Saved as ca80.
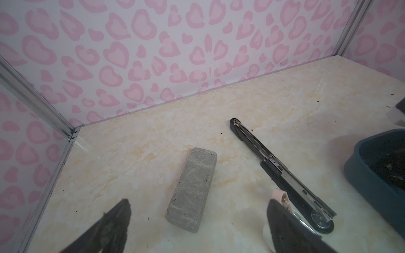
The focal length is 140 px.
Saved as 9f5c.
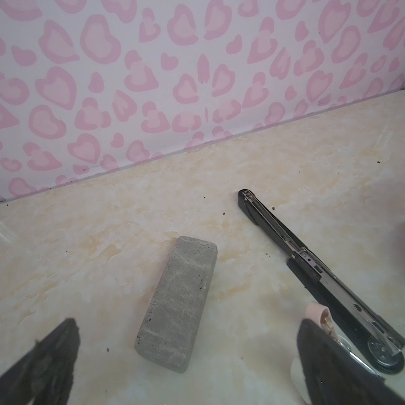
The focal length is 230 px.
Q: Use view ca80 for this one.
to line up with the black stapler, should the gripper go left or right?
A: right
